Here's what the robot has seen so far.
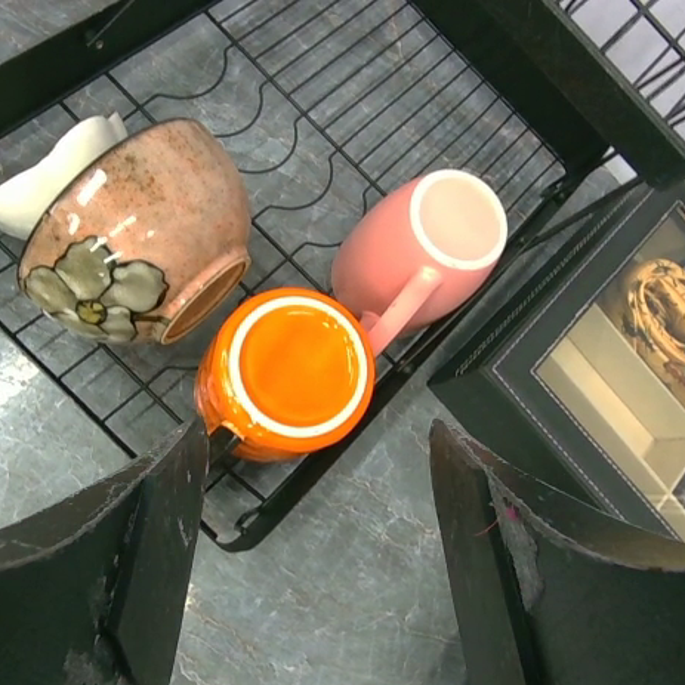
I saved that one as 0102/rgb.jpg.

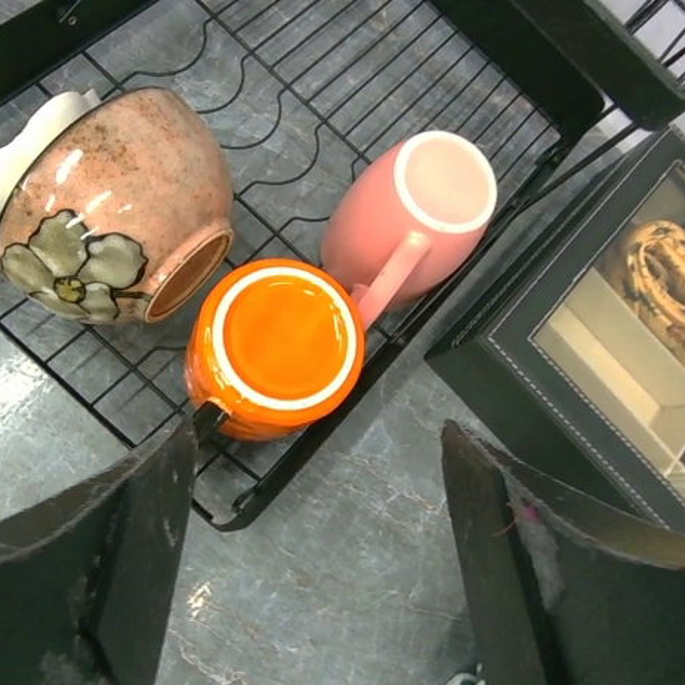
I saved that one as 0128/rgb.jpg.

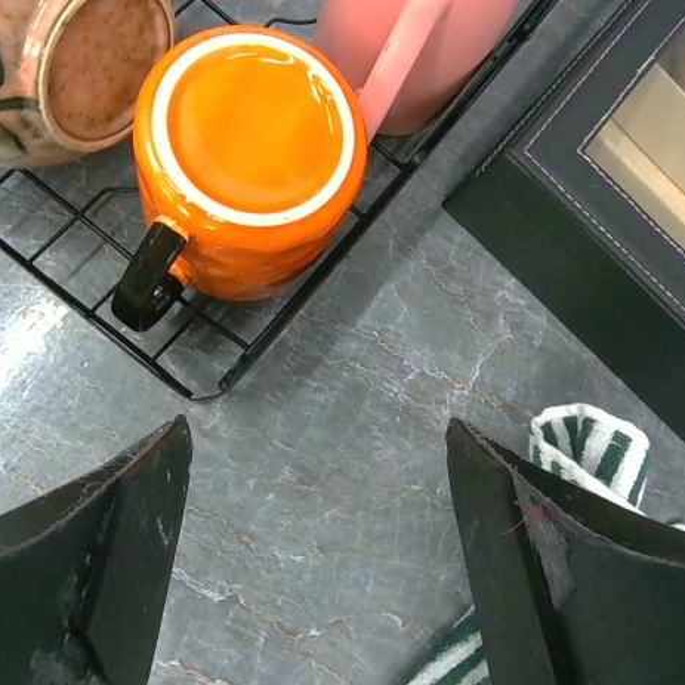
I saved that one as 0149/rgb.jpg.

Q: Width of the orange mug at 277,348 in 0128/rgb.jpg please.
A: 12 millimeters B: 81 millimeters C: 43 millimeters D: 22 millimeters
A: B: 81 millimeters
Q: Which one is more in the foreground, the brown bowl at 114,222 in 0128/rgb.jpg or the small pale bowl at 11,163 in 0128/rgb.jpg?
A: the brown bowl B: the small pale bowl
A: A: the brown bowl
